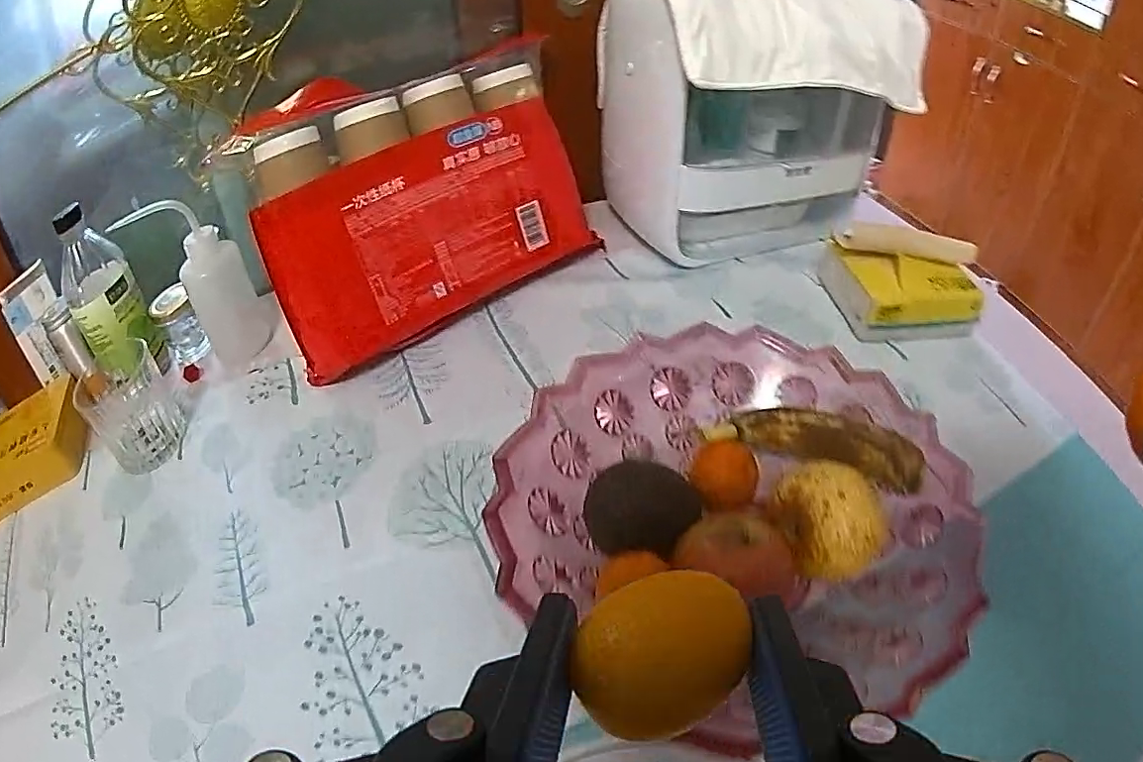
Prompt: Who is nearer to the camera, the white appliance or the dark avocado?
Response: the dark avocado

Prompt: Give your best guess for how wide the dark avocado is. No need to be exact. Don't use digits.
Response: sixty-four millimetres

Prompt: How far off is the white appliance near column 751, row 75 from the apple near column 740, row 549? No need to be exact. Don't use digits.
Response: three hundred fifty-two millimetres

